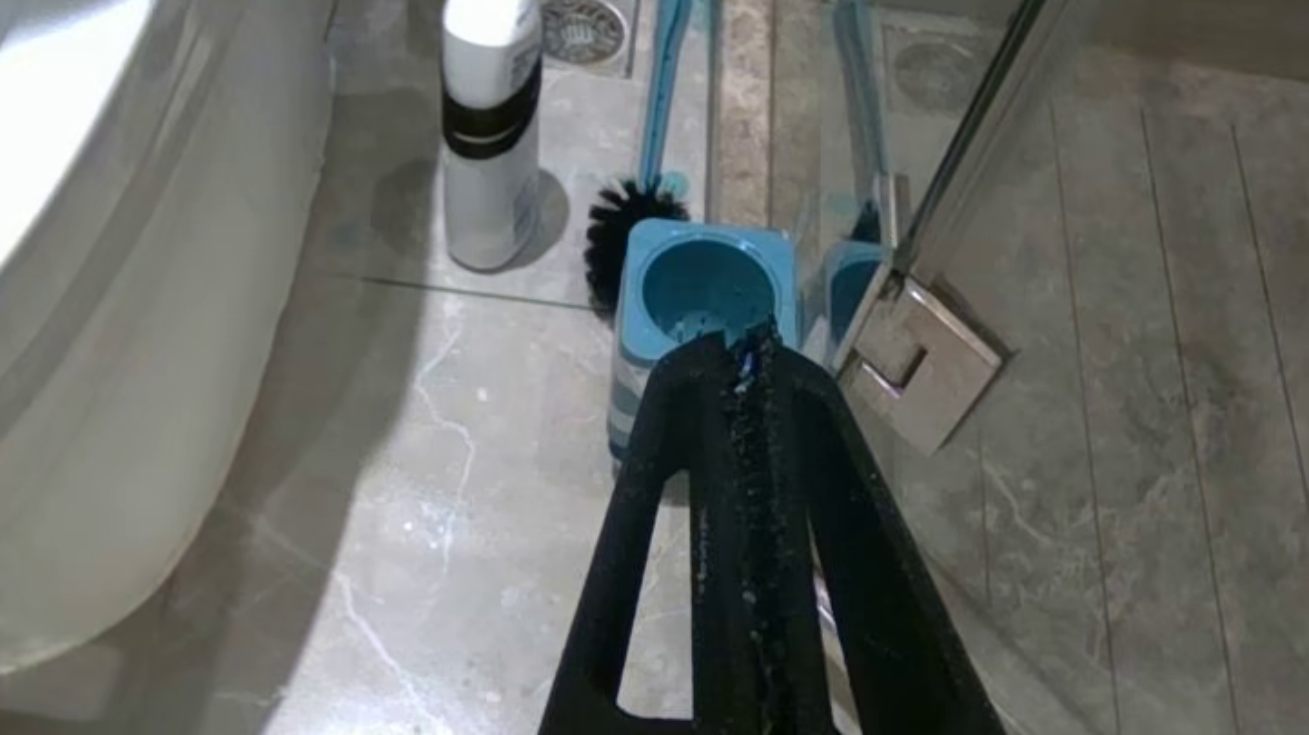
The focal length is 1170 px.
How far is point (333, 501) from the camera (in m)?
0.773
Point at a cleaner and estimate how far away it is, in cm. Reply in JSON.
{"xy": [492, 86], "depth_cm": 72.4}
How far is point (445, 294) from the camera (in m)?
0.857
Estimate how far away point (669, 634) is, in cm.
72.7
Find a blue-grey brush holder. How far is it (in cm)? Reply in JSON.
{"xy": [699, 296], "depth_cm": 73.1}
